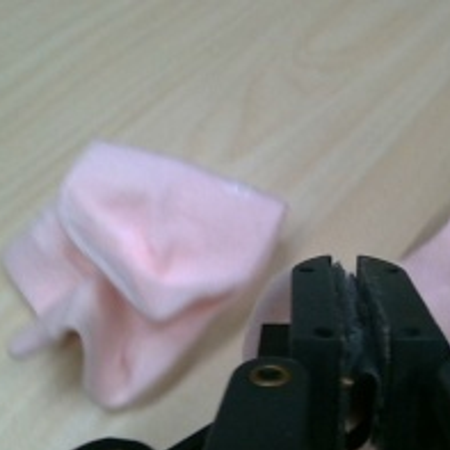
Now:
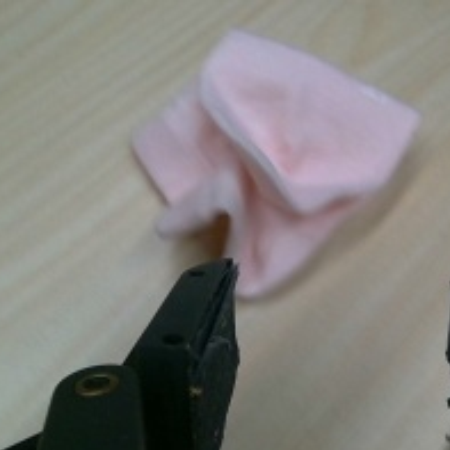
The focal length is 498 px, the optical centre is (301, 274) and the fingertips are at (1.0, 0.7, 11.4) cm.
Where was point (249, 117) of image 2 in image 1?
[114, 224]
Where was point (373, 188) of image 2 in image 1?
[240, 283]
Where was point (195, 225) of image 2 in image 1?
[47, 344]
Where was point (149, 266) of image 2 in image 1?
[17, 384]
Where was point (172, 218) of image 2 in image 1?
[24, 339]
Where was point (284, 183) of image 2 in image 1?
[141, 291]
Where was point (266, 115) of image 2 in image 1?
[132, 220]
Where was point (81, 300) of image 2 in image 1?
out of view
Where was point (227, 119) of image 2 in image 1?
[82, 234]
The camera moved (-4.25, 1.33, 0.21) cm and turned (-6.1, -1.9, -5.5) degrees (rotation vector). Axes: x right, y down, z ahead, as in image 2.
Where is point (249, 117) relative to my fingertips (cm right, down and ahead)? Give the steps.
Same point in image 1: (114, 224)
Lens distortion: small
With the camera's turn undone = (114, 224) rotated by (6.1, 1.9, 5.5) degrees = (138, 153)
Shift in x = 138 - 249 = -111 px
Pixels from centre = 138 - 301 = -163 px
Depth = (focal length × move right - pixels from centre × move ahead) / shift = (498 × (-4.25) - (-163) × 0.21) / (-111) = (-2116.5 - (-34.23)) / (-111) = -2082.27 / (-111) = 18.8 cm
Right of the camera = (x - centre x) × depth / focal length = (249 - 301) × 18.8 / 498 = -2.0 cm
Down from the camera = (y - centre y) × depth / focal length = (117 - 274) × 18.8 / 498 = -5.9 cm
Offset = (right, down, depth) - fingertips = (-2.0, -5.9, 18.8) - (1.0, 0.7, 11.4) = (-3.0, -6.6, 7.4) cm
Between the fingers? no
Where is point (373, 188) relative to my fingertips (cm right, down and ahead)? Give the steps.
Same point in image 1: (240, 283)
Lens distortion: small
With the camera's turn undone = (240, 283) rotated by (6.1, 1.9, 5.5) degrees = (258, 225)
Shift in x = 258 - 373 = -115 px
Pixels from centre = 258 - 301 = -43 px
Depth = (focal length × move right - pixels from centre × move ahead) / shift = (498 × (-4.25) - (-43) × 0.21) / (-115) = (-2116.5 - (-9.03)) / (-115) = -2107.47 / (-115) = 18.3 cm
Right of the camera = (x - centre x) × depth / focal length = (373 - 301) × 18.3 / 498 = 2.6 cm
Down from the camera = (y - centre y) × depth / focal length = (188 - 274) × 18.3 / 498 = -3.2 cm
Offset = (right, down, depth) - fingertips = (2.6, -3.2, 18.3) - (1.0, 0.7, 11.4) = (1.6, -3.9, 6.9) cm
Between the fingers? no
